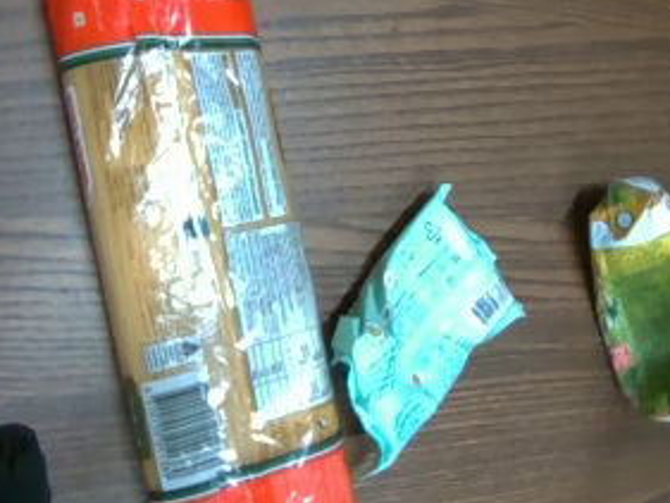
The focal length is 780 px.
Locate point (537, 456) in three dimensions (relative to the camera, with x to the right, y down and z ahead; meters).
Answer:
(0.112, 0.112, 0.422)

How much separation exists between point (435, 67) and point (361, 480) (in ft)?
0.70

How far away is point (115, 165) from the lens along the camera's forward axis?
1.063ft

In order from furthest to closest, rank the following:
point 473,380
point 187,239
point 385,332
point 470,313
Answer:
point 473,380 > point 470,313 > point 385,332 > point 187,239

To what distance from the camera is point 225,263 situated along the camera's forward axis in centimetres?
33.3

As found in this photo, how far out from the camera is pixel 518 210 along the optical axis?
0.43 metres

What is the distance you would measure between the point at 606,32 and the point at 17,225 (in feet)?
1.13

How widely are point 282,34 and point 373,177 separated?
84 mm

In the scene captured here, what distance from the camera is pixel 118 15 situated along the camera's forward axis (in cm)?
32.2

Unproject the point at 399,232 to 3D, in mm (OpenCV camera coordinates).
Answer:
(34, -10, 399)

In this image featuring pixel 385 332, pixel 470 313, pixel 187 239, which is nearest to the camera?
pixel 187 239

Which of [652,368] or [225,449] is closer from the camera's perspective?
[225,449]

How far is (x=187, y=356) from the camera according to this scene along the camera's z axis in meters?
0.33

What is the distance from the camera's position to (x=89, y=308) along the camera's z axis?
0.34m

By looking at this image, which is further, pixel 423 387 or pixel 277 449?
pixel 423 387

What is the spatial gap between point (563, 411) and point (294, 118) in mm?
220

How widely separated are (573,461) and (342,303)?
6.54 inches

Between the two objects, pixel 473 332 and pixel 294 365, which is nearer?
pixel 294 365

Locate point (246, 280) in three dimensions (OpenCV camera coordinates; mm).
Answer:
(-36, 12, 336)

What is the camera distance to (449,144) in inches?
16.24

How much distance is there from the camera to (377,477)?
1.273ft

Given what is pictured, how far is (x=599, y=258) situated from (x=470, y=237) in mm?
87

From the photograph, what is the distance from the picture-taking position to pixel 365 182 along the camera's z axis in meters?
0.39
